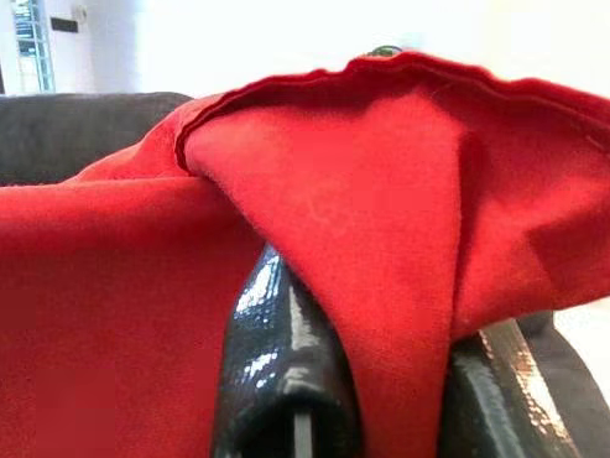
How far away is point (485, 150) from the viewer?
0.065 m

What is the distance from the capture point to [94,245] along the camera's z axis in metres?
0.085

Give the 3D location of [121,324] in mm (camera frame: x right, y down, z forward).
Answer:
(-34, 18, 91)

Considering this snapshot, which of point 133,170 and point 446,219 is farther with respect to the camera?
point 133,170

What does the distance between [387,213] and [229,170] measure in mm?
23

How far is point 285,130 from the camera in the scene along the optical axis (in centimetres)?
6.7

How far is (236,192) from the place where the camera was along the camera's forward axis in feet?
0.217

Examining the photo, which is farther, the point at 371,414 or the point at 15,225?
the point at 15,225

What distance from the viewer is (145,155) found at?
9.5cm

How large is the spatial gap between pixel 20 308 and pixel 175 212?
36 millimetres

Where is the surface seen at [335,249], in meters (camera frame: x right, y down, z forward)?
(0.003, 0.002, 0.057)

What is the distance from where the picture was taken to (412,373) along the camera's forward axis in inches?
2.18

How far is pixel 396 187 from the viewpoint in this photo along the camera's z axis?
0.061 m

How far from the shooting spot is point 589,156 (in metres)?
0.064

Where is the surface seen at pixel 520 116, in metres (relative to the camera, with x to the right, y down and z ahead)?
(0.027, -0.014, 0.064)

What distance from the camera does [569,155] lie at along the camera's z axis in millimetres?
64

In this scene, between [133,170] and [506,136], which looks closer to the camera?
[506,136]

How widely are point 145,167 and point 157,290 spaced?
24mm

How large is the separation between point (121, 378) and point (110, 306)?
0.55 inches

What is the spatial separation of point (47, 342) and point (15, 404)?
0.015m
